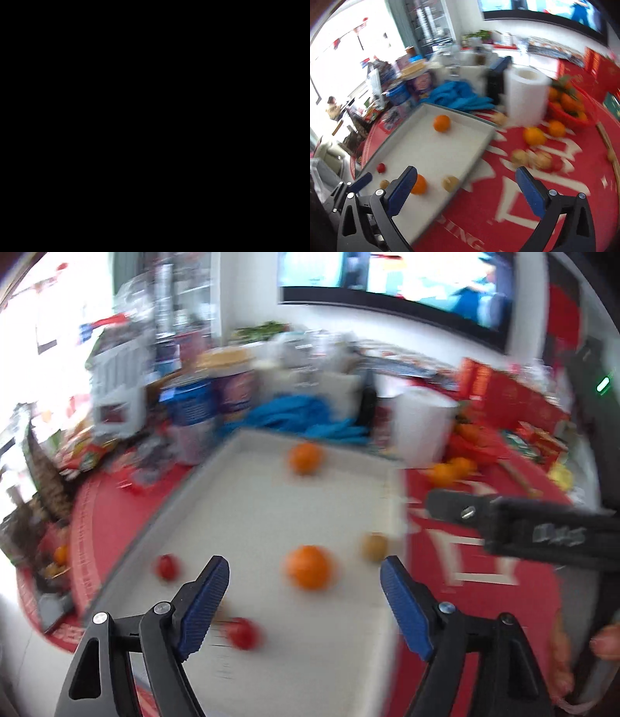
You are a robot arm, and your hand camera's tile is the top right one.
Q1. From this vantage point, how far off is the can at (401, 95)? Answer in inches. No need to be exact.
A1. 10in.

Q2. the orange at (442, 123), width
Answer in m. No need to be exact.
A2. It measures about 0.04m.

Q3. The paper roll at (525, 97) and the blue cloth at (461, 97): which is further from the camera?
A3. The blue cloth lies farther out.

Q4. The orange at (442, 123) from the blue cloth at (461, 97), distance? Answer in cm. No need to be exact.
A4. That's roughly 9cm.

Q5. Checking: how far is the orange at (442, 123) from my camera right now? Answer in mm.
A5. Somewhere near 238mm.

